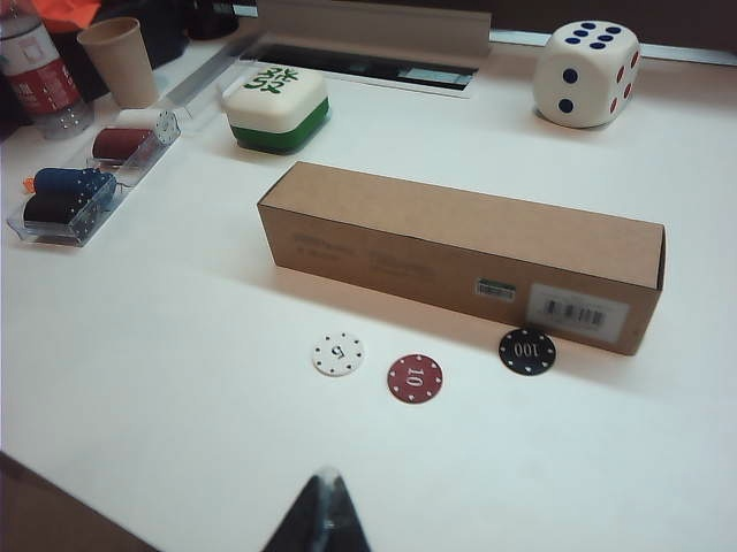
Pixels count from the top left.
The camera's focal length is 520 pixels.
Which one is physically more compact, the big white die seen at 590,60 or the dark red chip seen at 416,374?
the dark red chip
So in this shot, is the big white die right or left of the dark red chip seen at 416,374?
right
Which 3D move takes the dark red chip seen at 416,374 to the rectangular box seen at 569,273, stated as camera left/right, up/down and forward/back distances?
95 millimeters to the right / 71 millimeters up / 33 millimeters back
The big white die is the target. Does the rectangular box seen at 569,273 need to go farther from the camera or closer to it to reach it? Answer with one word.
farther
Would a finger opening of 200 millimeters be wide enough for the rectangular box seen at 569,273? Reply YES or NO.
YES
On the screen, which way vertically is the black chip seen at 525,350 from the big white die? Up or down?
down
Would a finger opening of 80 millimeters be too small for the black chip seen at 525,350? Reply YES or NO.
NO
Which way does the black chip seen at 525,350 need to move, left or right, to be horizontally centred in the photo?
left
